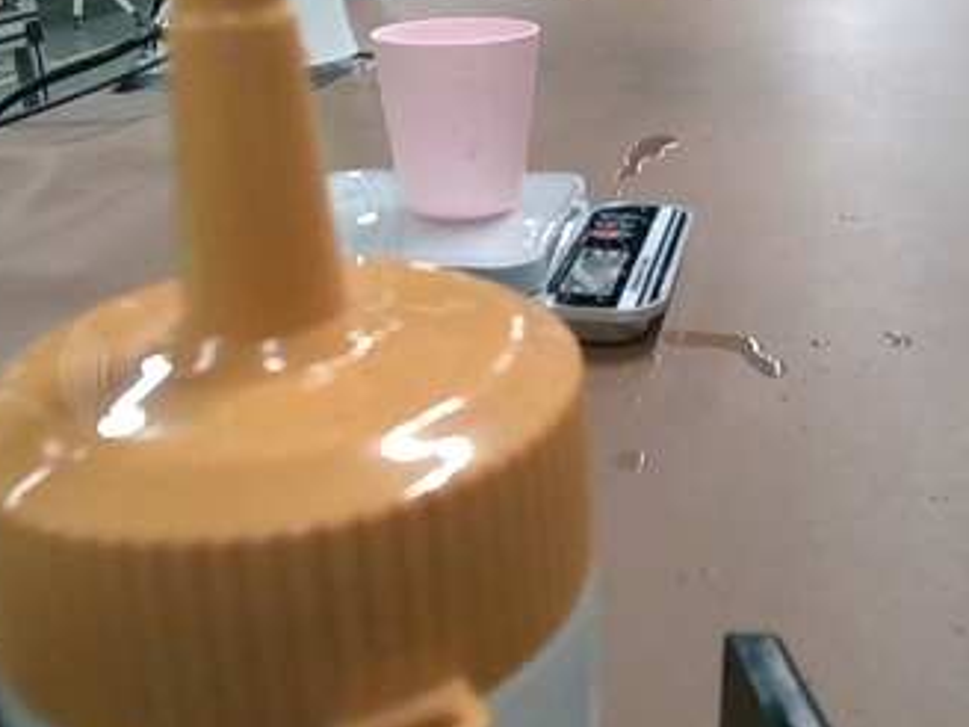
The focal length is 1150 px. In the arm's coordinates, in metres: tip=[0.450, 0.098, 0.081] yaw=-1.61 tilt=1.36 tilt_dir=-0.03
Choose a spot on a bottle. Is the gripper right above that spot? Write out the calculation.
Bottle: pixel (276, 495)
Going straight down, the gripper lands: below the picture
Offset right in the picture ≈ 0.002 m
Offset up in the picture ≈ -0.075 m (as if seen from straight overhead; perspective puts the point's pixel above the landing spot)
Picture right, in the arm's axes = (cos(yaw), sin(yaw)) = (cos(-1.61), sin(-1.61)) = (-0.039, -0.999)
Picture up, in the arm's axes = (-sin(yaw), cos(yaw)) = (0.999, -0.039)
Move = offset right · picture right + offset up · picture up = 0.002 · (-0.039, -0.999) + (-0.075) · (0.999, -0.039) = (-0.075, 0.001) m
New position = tip + move = (0.450, 0.098) + (-0.075, 0.001) = (0.375, 0.099) m
Distance to move = √((-0.075)² + 0.001²) = 0.075 m
Lined up (within 0.02 m)? 0.075 ≥ 0.02, so no
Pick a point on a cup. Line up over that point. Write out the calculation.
Cup: pixel (459, 72)
Going straight down, the gripper lands: below the picture
Offset right in the picture ≈ 0.008 m
Offset up in the picture ≈ 0.349 m
Picture right, in the arm's axes = (cos(yaw), sin(yaw)) = (cos(-1.61), sin(-1.61)) = (-0.039, -0.999)
Picture up, in the arm's axes = (-sin(yaw), cos(yaw)) = (0.999, -0.039)
Move = offset right · picture right + offset up · picture up = 0.008 · (-0.039, -0.999) + 0.349 · (0.999, -0.039) = (0.348, -0.022) m
New position = tip + move = (0.450, 0.098) + (0.348, -0.022) = (0.798, 0.076) m
Distance to move = √(0.348² + (-0.022)²) = 0.349 m
Lined up before the move (within 0.02 m)? 0.349 ≥ 0.02, so no
